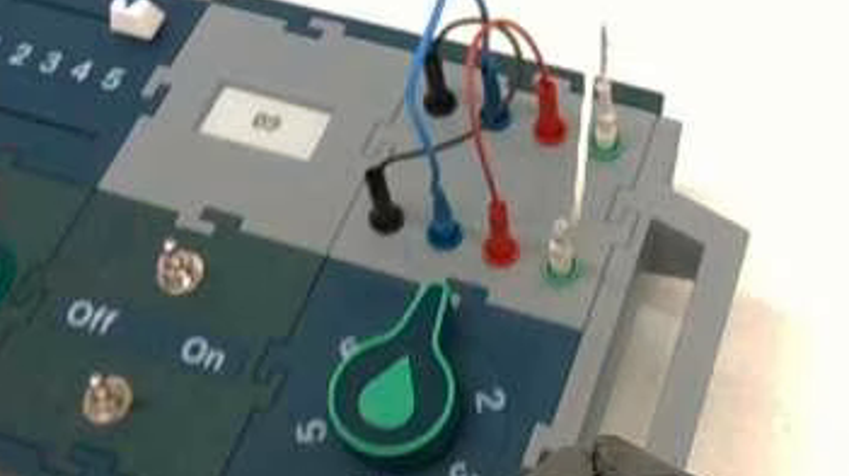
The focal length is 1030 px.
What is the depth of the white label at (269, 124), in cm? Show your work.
Real size ≈ 4.8 cm
Opposite edges: (210, 108), (320, 138)
Apparent size = √((320 - 210)² + (138 - 108)²) = 114 px
Depth = focal length × real size / apparent size = 1030 × 4.8 / 114 = 43.4 cm
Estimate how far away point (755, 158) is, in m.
0.500
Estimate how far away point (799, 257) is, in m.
0.474
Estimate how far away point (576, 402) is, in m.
0.352
